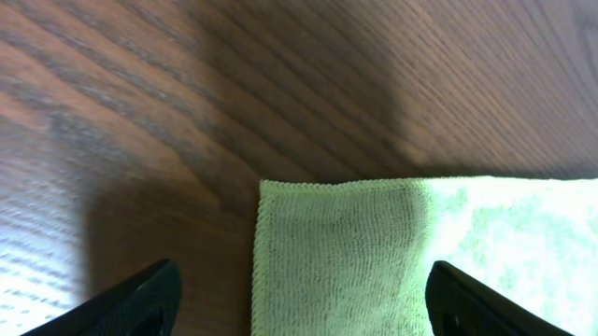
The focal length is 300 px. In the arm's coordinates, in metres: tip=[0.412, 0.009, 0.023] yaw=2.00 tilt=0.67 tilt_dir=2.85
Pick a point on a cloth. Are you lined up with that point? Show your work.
Cloth: pixel (353, 237)
Spot straight below the gripper: (261, 252)
Offset right in the image ≈ 0.042 m
Offset up in the image ≈ 0.004 m
Image right, in the arm's axes = (cos(yaw), sin(yaw)) = (cos(2.00), sin(2.00)) = (-0.416, 0.909)
Image up, in the arm's axes = (-sin(yaw), cos(yaw)) = (-0.909, -0.416)
Move = offset right × image right + offset up × image up = 0.042 × (-0.416, 0.909) + 0.004 × (-0.909, -0.416) = (-0.021, 0.037) m
Target = tip + move = (0.412, 0.009) + (-0.021, 0.037) = (0.391, 0.046) m
Distance to move = √((-0.021)² + 0.037²) = 0.043 m
Lined up (within 0.02 m)? 0.043 ≥ 0.02, so no
